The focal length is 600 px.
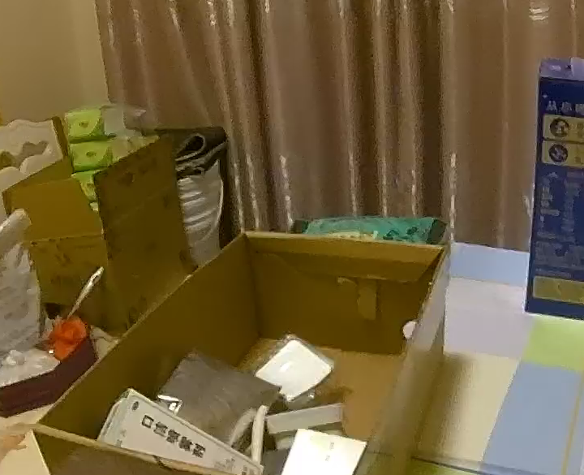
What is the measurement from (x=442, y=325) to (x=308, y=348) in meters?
0.13

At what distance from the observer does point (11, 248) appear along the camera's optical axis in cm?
119.1

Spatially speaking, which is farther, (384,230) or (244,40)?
(244,40)

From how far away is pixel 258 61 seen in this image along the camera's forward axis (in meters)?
1.79

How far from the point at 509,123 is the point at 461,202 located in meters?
0.27

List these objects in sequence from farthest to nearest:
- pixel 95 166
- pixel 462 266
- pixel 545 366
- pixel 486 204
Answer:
pixel 486 204 > pixel 95 166 > pixel 462 266 > pixel 545 366

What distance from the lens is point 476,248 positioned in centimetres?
86.9

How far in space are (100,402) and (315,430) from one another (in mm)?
168

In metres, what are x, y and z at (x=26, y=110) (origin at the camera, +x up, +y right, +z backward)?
(0.463, -0.878, -1.884)

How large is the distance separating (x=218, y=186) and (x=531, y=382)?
4.410 feet

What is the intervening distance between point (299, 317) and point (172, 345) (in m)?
0.17

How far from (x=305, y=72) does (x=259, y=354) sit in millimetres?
1277

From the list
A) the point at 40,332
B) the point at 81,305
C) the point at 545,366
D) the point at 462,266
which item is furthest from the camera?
the point at 81,305

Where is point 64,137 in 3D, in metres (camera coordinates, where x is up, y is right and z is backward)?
(0.310, -0.643, -1.650)

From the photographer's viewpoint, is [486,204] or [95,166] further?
[486,204]

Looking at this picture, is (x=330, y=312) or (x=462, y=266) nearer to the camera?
(x=330, y=312)

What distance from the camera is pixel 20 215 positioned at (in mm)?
1182

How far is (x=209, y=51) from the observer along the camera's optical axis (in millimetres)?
1824

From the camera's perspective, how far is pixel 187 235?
171.6 cm

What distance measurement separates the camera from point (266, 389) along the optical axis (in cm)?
51.0

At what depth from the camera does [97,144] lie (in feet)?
5.10

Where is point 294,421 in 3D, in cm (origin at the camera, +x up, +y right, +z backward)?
(-14.3, 0.1, -45.9)

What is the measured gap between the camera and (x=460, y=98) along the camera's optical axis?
5.211 ft
